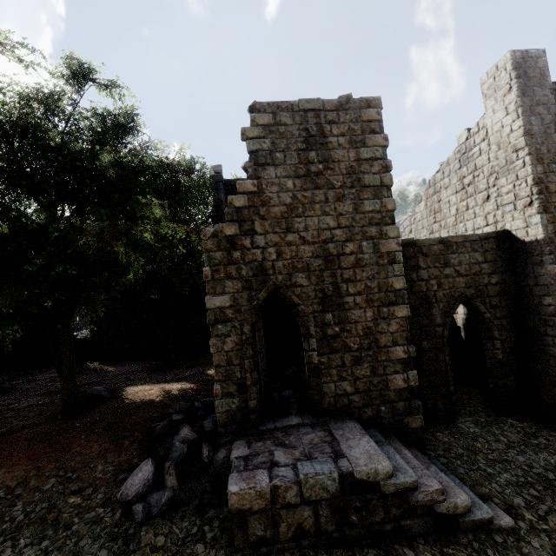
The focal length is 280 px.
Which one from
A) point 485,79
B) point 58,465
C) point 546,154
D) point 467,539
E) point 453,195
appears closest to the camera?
point 467,539

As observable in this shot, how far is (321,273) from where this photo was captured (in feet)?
27.5

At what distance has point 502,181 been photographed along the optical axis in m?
10.2

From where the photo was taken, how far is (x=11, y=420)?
32.3 feet

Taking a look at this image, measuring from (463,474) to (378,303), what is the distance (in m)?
4.92

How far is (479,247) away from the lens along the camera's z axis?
1015 centimetres

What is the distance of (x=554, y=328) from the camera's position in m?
8.90

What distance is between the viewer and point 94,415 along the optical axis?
991 centimetres

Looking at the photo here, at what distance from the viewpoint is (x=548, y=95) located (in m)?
9.34

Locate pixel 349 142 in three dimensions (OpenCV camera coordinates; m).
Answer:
(2.25, -4.28, 8.74)

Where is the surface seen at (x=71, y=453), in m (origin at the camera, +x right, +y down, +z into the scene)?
(-5.92, 5.05, 7.98)

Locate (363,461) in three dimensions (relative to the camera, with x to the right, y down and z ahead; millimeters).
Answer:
(1858, 3989, 6035)

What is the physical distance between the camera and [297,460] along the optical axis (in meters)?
6.36

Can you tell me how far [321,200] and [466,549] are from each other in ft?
28.6

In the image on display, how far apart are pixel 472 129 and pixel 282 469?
1424cm

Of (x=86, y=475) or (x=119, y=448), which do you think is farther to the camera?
(x=119, y=448)

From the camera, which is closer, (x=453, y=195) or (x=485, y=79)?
(x=485, y=79)

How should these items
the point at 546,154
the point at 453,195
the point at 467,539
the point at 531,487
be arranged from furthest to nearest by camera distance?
the point at 453,195 > the point at 546,154 > the point at 531,487 > the point at 467,539

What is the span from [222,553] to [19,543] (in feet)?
13.8

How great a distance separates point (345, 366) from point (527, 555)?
195 inches

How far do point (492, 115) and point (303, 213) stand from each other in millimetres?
8419

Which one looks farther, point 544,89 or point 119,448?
point 544,89

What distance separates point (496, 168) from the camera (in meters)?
10.4
